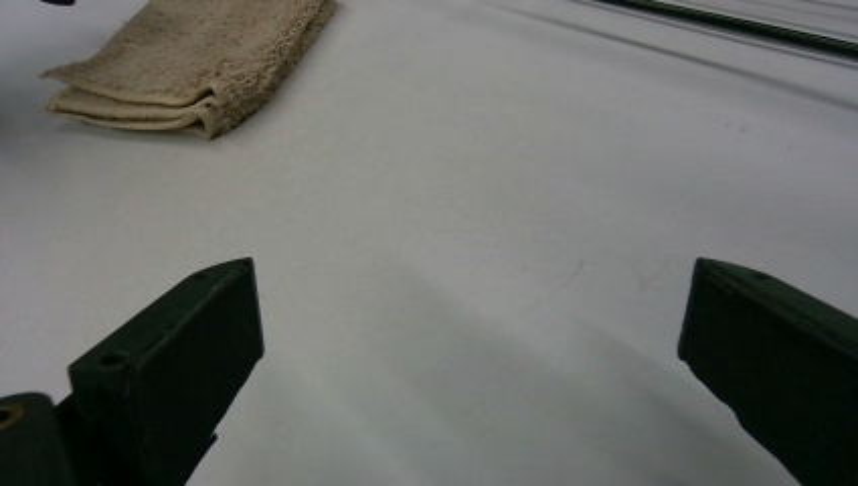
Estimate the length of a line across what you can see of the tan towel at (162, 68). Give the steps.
Physical size ≈ 13.1 cm
Edges: (53, 68), (290, 68)
Size in pixels = 290 − 53 = 237 px
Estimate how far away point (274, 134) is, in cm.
20.5
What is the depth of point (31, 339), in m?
0.163
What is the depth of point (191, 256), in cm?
17.2
